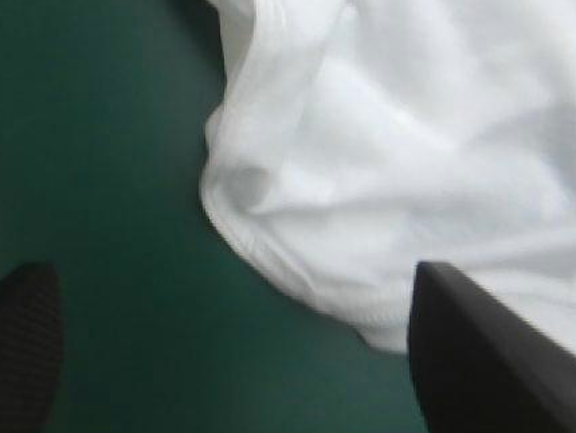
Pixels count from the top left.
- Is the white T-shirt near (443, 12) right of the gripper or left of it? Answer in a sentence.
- Relative to my fingers, the white T-shirt near (443, 12) is on my right.
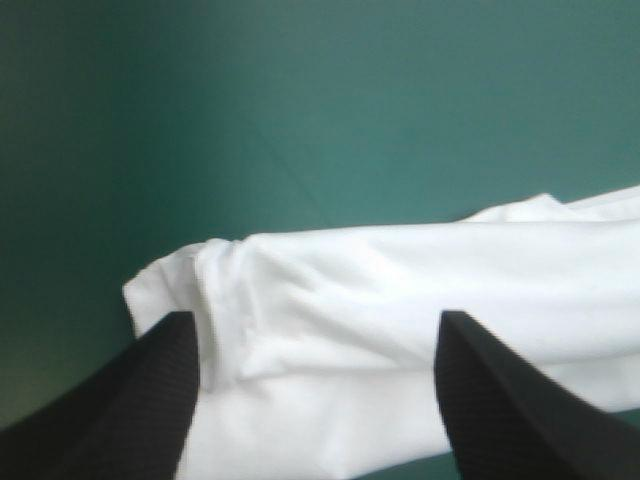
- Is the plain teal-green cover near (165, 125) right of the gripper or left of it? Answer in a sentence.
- Relative to my fingers, the plain teal-green cover near (165, 125) is on my left.
